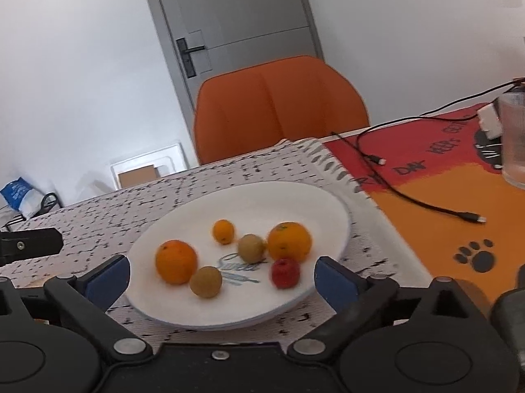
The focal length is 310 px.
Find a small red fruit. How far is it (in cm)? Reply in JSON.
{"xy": [286, 273], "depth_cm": 22.4}
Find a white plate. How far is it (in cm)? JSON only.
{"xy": [326, 218], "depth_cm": 26.0}
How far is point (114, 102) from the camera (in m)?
1.718
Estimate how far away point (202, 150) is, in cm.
74.8
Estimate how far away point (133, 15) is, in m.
1.527
